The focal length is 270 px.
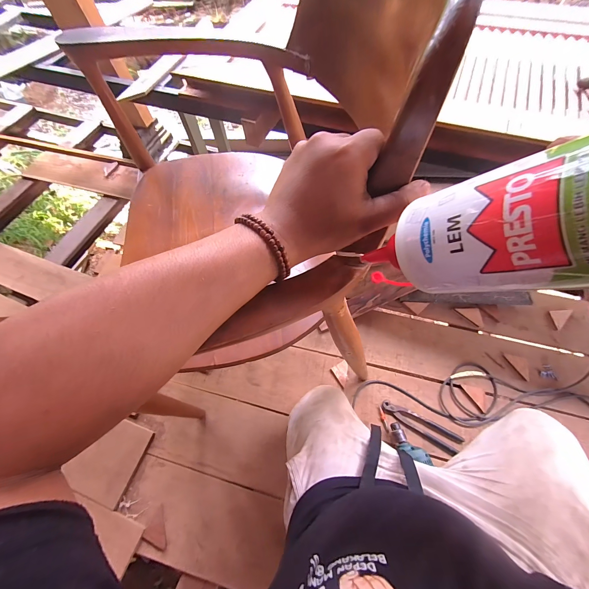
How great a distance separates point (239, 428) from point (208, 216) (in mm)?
587

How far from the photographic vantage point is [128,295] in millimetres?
160

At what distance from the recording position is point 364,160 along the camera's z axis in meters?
0.196

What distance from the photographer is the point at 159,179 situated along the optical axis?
0.595 meters

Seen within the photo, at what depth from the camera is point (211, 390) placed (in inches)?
32.64

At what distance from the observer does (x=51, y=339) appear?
0.139 m

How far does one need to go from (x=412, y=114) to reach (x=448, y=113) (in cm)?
59.3

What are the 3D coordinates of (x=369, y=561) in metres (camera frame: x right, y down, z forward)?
(0.057, 0.203, 0.208)

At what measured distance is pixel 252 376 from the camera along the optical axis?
845 millimetres

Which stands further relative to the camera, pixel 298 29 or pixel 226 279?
pixel 298 29

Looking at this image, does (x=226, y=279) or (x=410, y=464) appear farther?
(x=410, y=464)

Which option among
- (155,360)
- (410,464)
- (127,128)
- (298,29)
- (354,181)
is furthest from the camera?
(127,128)

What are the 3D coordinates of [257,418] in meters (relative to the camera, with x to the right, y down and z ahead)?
(-0.107, 0.359, 0.792)

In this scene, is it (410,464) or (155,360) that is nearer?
(155,360)

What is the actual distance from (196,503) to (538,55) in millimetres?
1432

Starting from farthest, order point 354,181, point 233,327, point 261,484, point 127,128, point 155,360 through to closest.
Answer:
point 261,484 > point 127,128 > point 233,327 > point 354,181 > point 155,360

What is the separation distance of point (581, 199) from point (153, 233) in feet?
1.963

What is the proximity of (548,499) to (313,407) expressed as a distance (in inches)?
16.09

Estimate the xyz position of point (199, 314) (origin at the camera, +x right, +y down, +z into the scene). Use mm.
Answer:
(-61, 13, 177)

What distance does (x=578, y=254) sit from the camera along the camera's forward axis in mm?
104

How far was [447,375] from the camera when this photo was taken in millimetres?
814

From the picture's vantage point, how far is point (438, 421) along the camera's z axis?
2.464ft

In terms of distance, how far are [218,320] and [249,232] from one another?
0.068 meters
